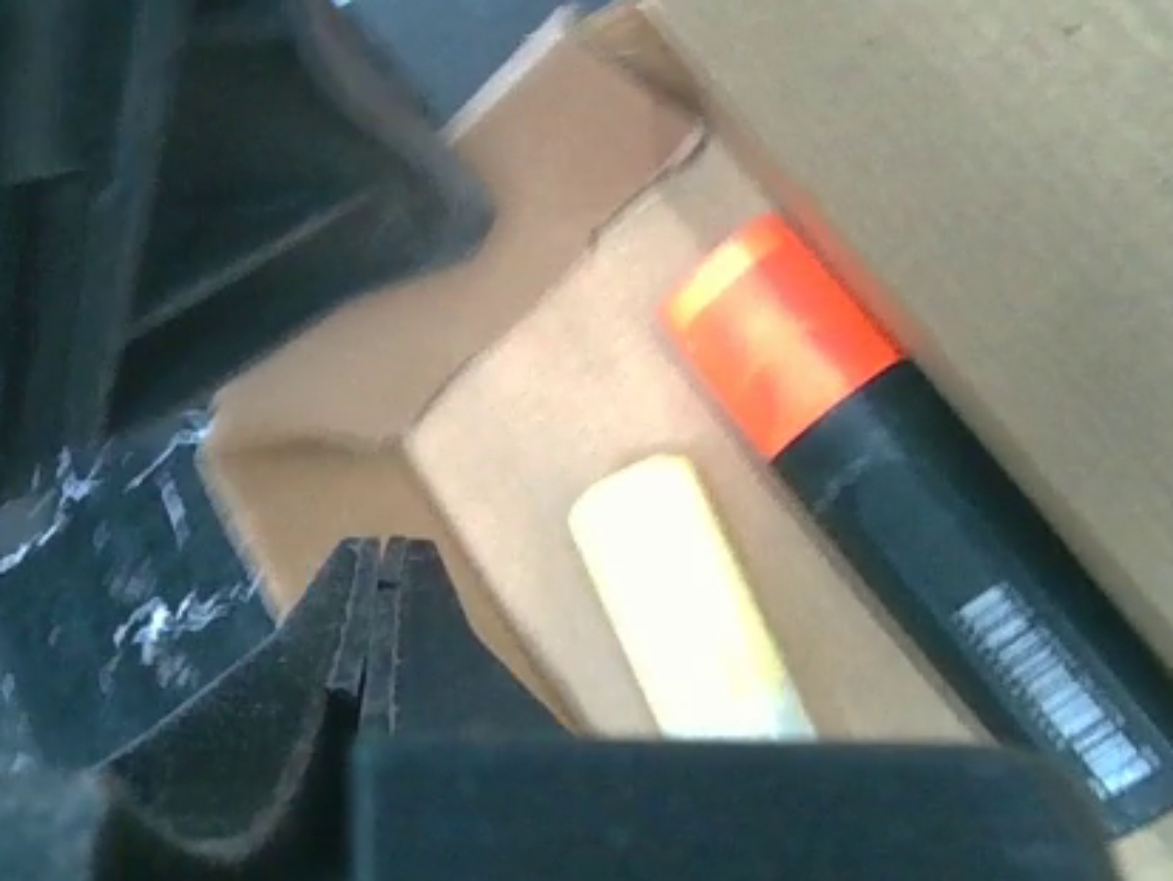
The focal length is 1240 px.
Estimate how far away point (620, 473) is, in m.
0.21
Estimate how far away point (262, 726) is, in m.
0.09
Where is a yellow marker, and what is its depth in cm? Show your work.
Pixel: (657, 549)
Edges: (624, 645), (748, 588)
Size in the image = √((748 - 624)² + (645 - 588)²) = 136 px
Physical size ≈ 2.3 cm
Distance = focal length × physical size / size in the image = 1240 × 2.3 / 136 = 21.0 cm
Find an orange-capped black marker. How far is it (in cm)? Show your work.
Pixel: (972, 575)
Edges: (710, 254), (1168, 812)
Size in the image = √((1168 - 710)² + (812 - 254)²) = 722 px
Physical size ≈ 10.5 cm
Distance = focal length × physical size / size in the image = 1240 × 10.5 / 722 = 18.0 cm
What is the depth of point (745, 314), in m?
0.20
